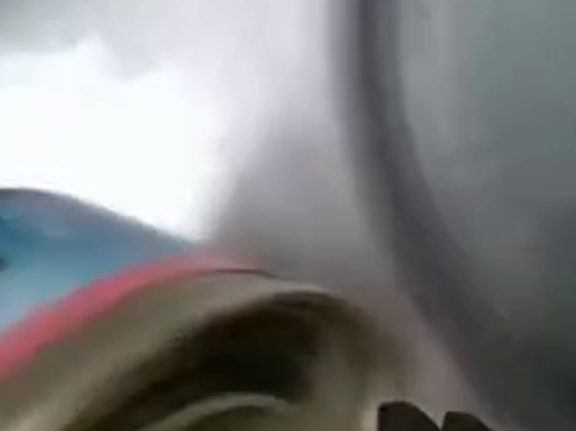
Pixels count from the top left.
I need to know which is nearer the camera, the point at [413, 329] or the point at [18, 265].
The point at [18, 265].
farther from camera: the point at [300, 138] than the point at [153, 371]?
Yes.
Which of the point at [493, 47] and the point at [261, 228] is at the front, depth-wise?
The point at [493, 47].
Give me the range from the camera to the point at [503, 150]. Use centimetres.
About 10.1 cm.
